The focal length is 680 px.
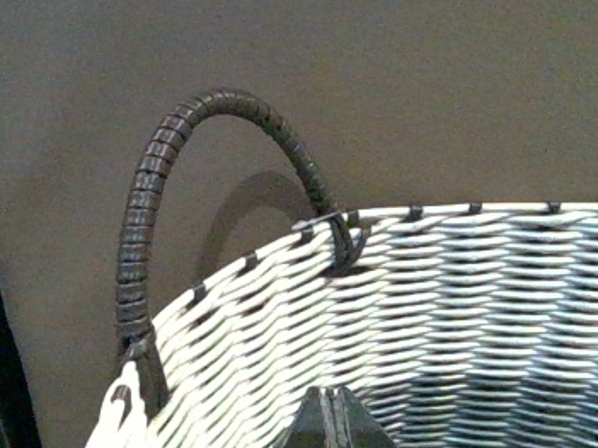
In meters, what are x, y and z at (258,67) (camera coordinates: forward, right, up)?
(0.343, -0.021, 0.078)

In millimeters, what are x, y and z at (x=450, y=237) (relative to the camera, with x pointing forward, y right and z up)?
(372, 81, -8)

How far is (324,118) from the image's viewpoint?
0.357 metres

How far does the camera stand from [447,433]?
434 millimetres

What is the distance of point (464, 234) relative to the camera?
37.0 cm

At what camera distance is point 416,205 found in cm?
38.2

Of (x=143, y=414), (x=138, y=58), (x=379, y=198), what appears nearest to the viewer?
(x=143, y=414)

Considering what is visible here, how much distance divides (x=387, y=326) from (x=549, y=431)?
0.467 feet

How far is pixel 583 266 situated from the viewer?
0.390 m

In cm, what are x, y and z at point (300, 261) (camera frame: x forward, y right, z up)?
(33.4, 0.0, -1.9)

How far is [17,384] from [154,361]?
263 mm

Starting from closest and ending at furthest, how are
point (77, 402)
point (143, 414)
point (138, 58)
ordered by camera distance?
point (143, 414) → point (138, 58) → point (77, 402)

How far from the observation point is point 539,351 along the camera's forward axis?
41.2 centimetres

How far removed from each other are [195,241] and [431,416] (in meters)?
0.185

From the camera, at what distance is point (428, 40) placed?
340mm

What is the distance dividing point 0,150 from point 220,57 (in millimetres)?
133

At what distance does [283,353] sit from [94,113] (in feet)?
0.522

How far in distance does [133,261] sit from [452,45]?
19.6 cm

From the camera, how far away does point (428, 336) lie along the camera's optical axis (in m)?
0.398

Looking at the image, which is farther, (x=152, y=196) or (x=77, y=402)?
(x=77, y=402)

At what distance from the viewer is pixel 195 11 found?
32.9cm

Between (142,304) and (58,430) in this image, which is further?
(58,430)

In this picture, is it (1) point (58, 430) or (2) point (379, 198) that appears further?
(1) point (58, 430)
